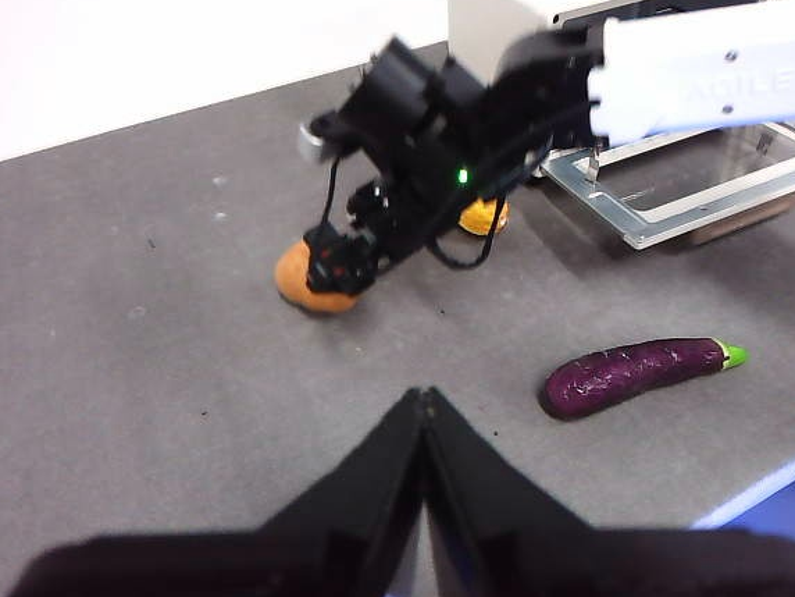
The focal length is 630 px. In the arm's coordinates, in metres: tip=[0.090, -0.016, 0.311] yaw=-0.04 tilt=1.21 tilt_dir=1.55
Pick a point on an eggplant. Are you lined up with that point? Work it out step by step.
Eggplant: at (598, 380)
Spot straight below the gripper: below the picture
Gap right in the picture ~ 0.115 m
Gap up in the picture ~ 0.227 m
Picture right, in the arm's axes = (cos(yaw), sin(yaw)) = (cos(-0.04), sin(-0.04)) = (0.999, -0.040)
Picture up, in the arm's axes = (-sin(yaw), cos(yaw)) = (0.040, 0.999)
Move = gap right * picture right + gap up * picture up = 0.115 * (0.999, -0.040) + 0.227 * (0.040, 0.999) = (0.124, 0.222) m
New position = tip + move = (0.090, -0.016) + (0.124, 0.222) = (0.214, 0.206) m
Distance to move = sqrt(0.124**2 + 0.222**2) = 0.254 m
Lined up (within 0.02 m)? 0.254 >= 0.02, so no
